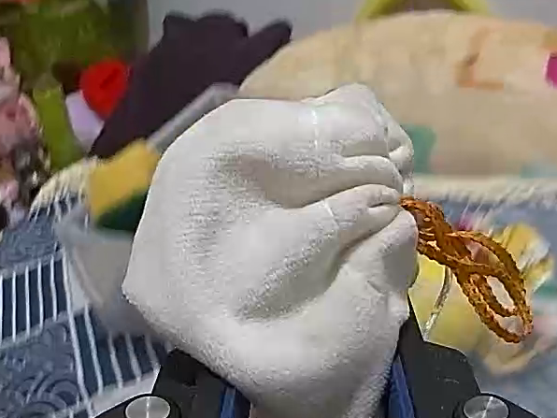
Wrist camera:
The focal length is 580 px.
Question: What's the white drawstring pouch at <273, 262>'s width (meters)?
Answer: 0.049 meters

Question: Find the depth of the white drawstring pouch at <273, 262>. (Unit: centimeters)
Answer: 9.2 centimeters

